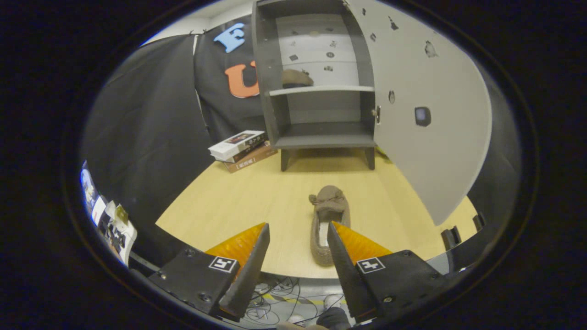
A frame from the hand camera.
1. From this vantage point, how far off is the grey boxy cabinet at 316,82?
22.5 in
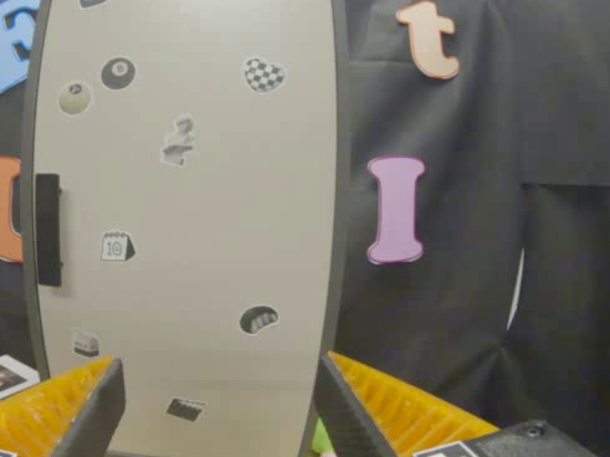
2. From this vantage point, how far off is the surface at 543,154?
39.1 in
